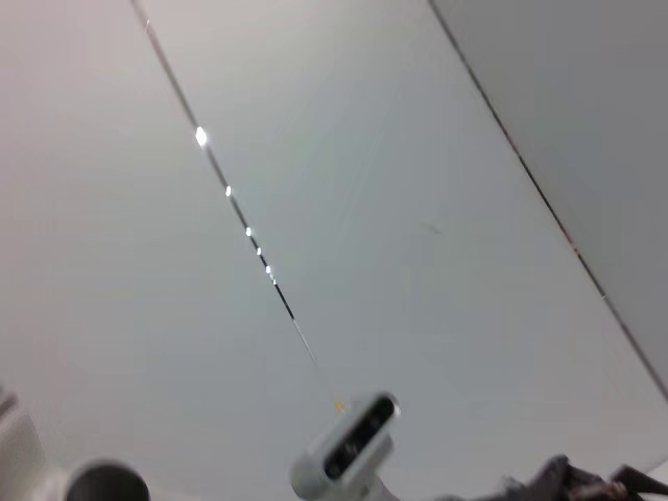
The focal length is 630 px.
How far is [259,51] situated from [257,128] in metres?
0.115

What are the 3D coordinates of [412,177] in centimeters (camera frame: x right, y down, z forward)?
(10.4, -10.7, 91.5)

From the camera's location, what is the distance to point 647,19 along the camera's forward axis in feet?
2.374

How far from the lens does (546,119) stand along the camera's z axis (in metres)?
0.876

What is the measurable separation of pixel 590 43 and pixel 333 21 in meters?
0.361

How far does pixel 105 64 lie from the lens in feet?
2.926

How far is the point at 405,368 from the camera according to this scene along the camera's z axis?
0.866m

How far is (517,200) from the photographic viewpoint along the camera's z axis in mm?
919

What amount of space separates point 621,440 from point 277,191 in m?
0.581

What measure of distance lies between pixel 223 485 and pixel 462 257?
0.446 metres

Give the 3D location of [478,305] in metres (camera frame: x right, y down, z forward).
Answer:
(0.193, 0.075, 0.889)

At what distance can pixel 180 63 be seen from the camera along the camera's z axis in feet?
2.963

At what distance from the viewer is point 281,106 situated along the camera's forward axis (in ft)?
2.988

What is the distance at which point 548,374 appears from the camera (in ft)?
2.873

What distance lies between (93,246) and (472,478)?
0.593m

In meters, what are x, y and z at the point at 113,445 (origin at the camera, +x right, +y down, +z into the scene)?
(-0.293, 0.249, 0.821)

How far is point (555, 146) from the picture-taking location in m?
0.880

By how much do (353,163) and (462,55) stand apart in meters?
0.238
